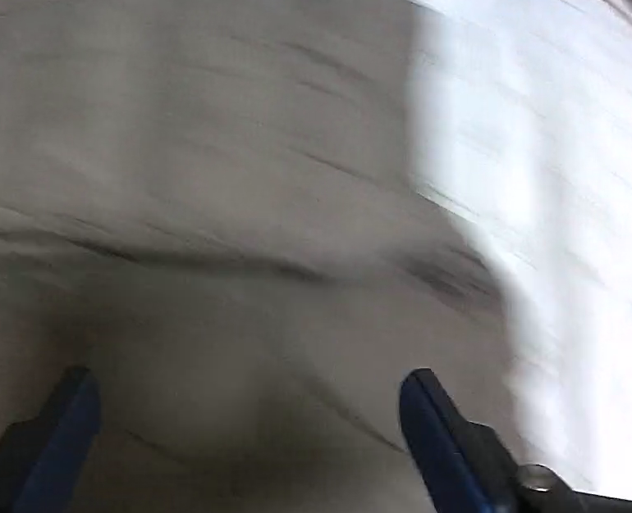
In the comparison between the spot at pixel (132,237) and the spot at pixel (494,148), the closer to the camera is the spot at pixel (132,237).
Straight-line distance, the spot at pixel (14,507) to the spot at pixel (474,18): 44.5 cm.
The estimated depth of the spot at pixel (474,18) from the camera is 38.5 cm.
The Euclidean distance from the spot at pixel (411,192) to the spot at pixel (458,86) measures 18.2 cm.
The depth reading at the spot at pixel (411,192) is 20.5 cm.
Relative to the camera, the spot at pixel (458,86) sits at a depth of 34.5 cm.
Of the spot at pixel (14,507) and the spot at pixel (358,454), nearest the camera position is the spot at pixel (14,507).
